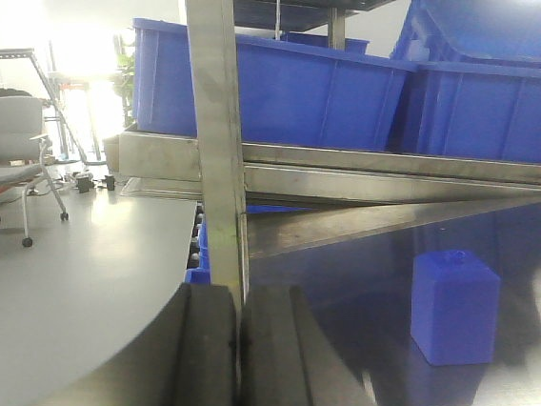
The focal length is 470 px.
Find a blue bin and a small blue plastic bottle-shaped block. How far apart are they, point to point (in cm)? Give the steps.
Blue bin: at (470, 110), depth ≈ 75.3 cm
Small blue plastic bottle-shaped block: at (455, 286), depth ≈ 32.0 cm
Difference in the image plane ≈ 31.2 cm
Depth difference = 75.3 - 32.0 = 43.3 cm
Straight-line distance = √(difference in the image plane² + depth difference²) = √(31.2² + 43.3²) = 53.4 cm
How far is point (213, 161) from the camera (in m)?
0.668
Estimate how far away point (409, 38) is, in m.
0.887
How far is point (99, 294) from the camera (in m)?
2.048
